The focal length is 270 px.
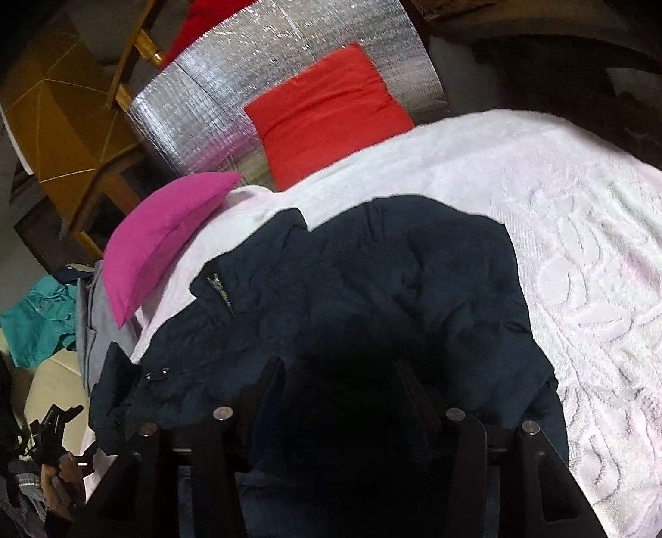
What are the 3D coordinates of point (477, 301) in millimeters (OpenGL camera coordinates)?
(79, -16, -126)

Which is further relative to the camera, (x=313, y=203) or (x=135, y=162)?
(x=135, y=162)

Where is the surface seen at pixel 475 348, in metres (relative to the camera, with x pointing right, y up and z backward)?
(0.070, -0.037, -0.111)

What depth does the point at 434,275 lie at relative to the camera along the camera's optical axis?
0.16 metres

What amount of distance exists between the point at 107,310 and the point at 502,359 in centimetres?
80.9

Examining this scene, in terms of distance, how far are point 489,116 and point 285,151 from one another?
0.51 meters

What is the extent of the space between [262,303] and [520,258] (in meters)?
0.25

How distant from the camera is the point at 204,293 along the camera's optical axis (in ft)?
1.02

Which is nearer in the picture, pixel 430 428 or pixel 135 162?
pixel 430 428

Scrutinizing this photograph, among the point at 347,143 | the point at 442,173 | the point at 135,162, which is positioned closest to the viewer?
the point at 442,173

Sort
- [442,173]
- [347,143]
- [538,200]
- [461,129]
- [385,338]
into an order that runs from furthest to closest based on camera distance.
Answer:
[347,143]
[461,129]
[442,173]
[538,200]
[385,338]

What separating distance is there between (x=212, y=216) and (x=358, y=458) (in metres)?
0.55

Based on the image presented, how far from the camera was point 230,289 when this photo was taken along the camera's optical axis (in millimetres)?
296

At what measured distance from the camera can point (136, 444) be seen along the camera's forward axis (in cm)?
5.1

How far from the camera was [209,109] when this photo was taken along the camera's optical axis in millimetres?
727

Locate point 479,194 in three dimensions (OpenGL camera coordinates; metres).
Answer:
(0.164, 0.087, -0.255)

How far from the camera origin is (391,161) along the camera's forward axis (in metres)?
0.43

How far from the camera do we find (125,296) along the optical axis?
417 millimetres

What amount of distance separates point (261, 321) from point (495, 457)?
0.22m

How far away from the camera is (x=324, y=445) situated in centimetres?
13.5

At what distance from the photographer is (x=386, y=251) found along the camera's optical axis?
20.4 centimetres

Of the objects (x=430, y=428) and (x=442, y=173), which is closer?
(x=430, y=428)

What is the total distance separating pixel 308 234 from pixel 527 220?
9.17 inches
